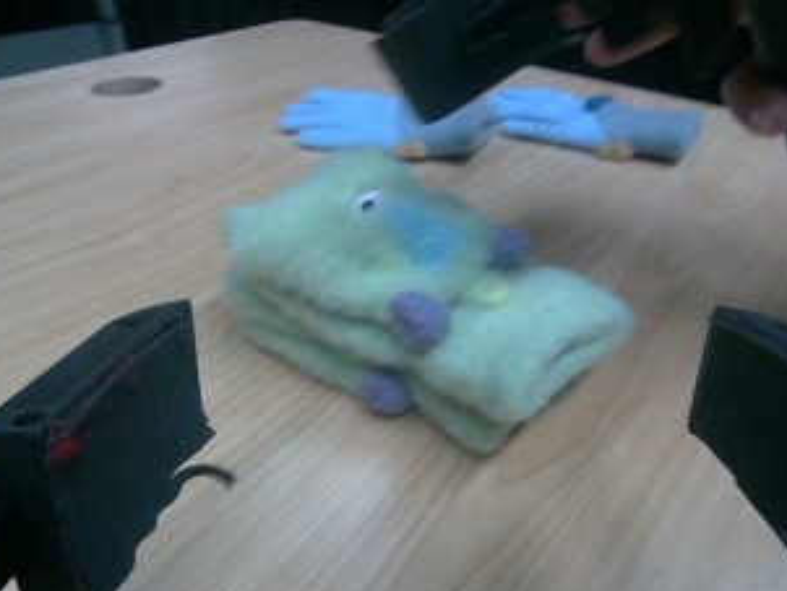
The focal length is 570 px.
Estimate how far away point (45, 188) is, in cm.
28.3
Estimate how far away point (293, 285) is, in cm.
16.2
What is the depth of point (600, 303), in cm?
16.0
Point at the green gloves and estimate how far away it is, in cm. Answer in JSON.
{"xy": [415, 298], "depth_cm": 15.2}
